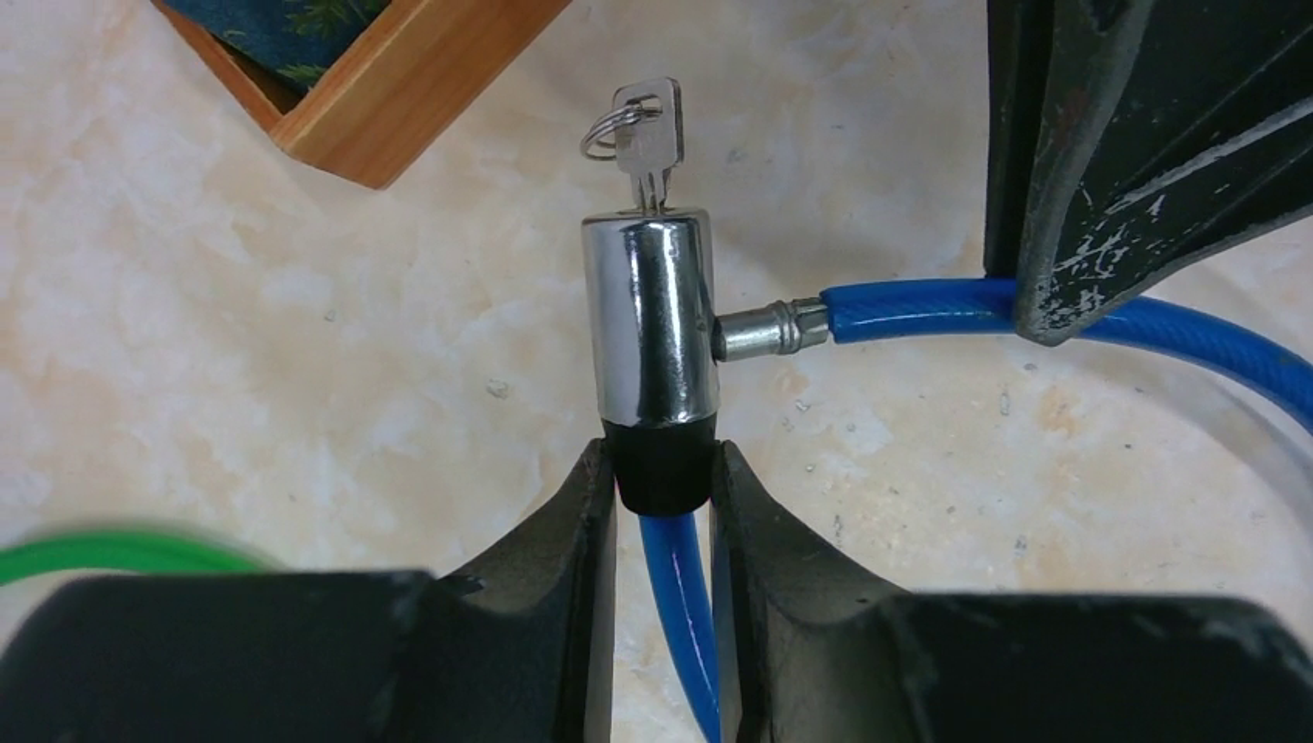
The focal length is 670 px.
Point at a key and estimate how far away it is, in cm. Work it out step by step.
Pixel: (649, 140)
Edges: (617, 147), (682, 144)
Apparent size = sqrt((682 - 617)**2 + (147 - 144)**2) = 65 px
True size ~ 1.3 cm
Depth = focal length * true size / apparent size = 670 * 1.3 / 65 = 13.4 cm
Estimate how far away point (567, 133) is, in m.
0.207
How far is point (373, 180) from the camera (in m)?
0.207
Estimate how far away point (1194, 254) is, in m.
0.118
